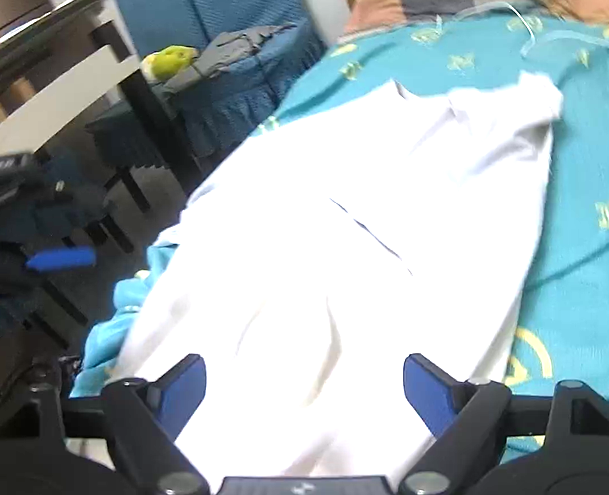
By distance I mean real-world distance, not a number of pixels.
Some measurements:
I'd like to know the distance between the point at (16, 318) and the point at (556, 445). About 130.2 cm.
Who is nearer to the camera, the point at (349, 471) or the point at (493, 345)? The point at (349, 471).
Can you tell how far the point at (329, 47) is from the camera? It's roughly 135.5 cm from the lens.
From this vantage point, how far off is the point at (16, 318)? I'd say 100.7 cm.
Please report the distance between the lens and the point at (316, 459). Somewhere near 21.5 cm.
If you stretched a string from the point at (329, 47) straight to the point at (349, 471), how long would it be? Around 141.7 cm, point to point.
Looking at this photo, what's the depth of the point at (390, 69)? The point at (390, 69) sits about 66.8 cm away.
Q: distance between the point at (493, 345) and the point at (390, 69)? Approximately 56.9 cm.
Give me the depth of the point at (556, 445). Close to 5.8 cm.
